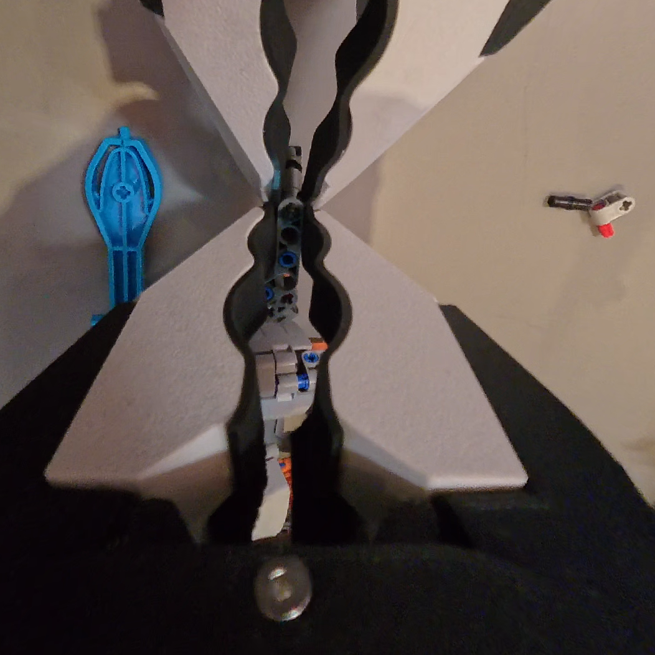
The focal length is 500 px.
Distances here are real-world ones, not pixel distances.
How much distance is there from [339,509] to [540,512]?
19.2 cm

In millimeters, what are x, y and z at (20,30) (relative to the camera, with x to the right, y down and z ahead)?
(-97, -94, 136)

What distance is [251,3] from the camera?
0.077 m

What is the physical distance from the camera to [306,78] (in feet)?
0.527

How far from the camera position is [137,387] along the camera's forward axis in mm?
75

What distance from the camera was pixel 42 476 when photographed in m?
0.065

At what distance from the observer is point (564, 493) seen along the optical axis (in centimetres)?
6.9

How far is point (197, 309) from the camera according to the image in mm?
88

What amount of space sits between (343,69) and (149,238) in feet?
0.393

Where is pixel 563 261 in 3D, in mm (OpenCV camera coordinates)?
(101, -32, 226)

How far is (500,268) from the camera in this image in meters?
0.223

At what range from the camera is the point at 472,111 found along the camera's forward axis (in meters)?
0.177

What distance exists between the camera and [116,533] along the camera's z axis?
0.062 metres

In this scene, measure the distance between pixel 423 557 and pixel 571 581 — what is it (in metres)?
0.017

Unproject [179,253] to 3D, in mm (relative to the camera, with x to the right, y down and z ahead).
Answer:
(-60, -32, 194)
